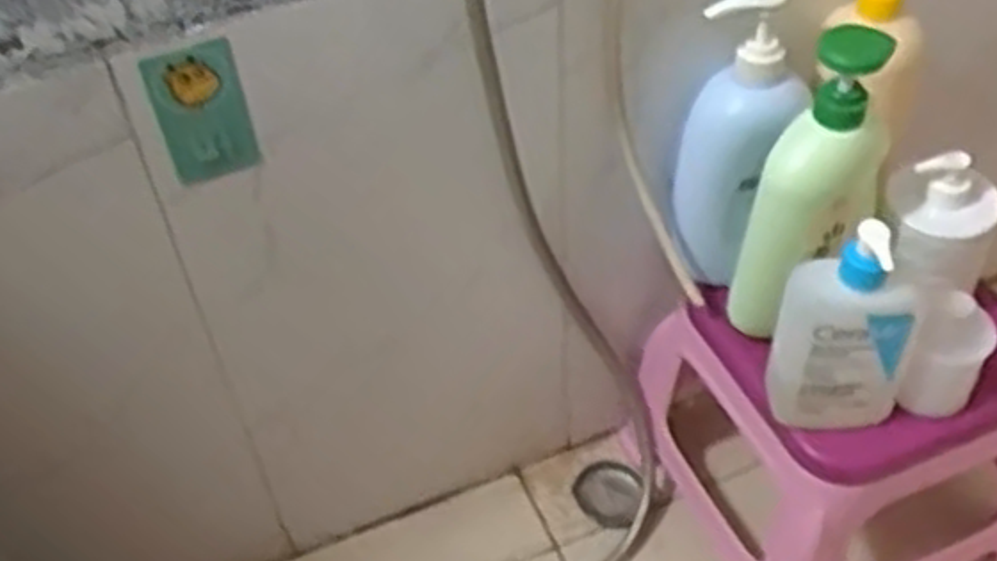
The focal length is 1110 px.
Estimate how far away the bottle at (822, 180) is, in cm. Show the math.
Edge pixels: (854, 24), (767, 338)
Physical span ≈ 24.3 cm
Span in pixels = √((854 − 767)² + (338 − 24)²) = 326 px
Depth = focal length × physical span ÷ span in pixels = 1110 × 24.3 ÷ 326 = 82.7 cm
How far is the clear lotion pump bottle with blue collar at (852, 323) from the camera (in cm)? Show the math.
Edge pixels: (873, 217), (818, 430)
Physical span ≈ 16.1 cm
Span in pixels = √((873 − 818)² + (430 − 217)²) = 220 px
Depth = focal length × physical span ÷ span in pixels = 1110 × 16.1 ÷ 220 = 81.2 cm
